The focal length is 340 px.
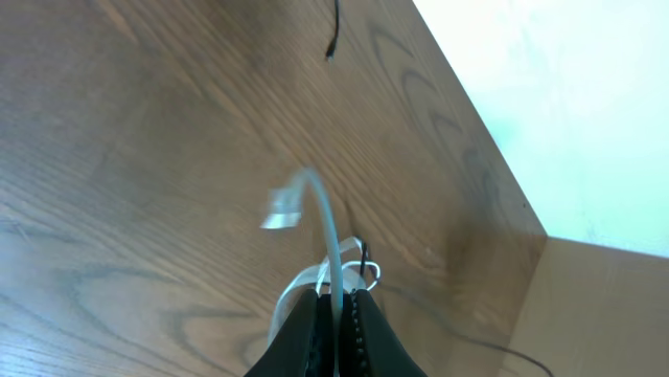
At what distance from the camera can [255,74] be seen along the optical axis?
0.400 meters

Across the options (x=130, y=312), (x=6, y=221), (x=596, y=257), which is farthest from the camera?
(x=596, y=257)

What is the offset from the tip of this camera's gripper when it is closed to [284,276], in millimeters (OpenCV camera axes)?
(-69, 85, 364)

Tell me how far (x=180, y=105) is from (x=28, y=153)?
13.2 centimetres

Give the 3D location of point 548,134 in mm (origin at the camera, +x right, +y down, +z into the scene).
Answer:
(419, -108, 668)

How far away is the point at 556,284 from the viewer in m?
0.955

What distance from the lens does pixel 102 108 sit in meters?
0.312

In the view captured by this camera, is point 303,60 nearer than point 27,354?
No

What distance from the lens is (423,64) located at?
58.8 centimetres

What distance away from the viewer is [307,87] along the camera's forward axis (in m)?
0.448

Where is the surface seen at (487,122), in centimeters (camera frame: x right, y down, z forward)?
(32.3, -14.3, 72.4)

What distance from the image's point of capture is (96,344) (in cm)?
33.0

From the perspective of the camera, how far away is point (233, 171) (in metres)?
0.397

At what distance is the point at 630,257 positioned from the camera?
880 mm

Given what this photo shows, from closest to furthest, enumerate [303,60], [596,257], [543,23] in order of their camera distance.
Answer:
[303,60] < [543,23] < [596,257]

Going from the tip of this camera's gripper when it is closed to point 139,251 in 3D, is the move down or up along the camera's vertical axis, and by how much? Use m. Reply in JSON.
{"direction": "down", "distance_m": 0.031}

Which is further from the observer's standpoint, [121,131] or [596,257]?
[596,257]

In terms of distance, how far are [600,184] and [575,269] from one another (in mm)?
339

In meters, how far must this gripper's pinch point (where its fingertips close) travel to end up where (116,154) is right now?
0.317

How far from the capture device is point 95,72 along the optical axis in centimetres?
30.5

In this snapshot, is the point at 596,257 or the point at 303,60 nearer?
the point at 303,60

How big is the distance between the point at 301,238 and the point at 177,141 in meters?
0.202

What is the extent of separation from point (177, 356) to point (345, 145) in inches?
13.37

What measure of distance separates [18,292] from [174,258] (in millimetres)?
125

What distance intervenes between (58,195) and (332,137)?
31.4cm

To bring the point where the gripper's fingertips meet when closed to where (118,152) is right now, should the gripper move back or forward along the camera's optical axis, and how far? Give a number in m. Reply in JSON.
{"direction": "forward", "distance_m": 0.228}

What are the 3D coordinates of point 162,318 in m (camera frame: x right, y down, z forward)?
(-0.189, 0.141, 0.366)
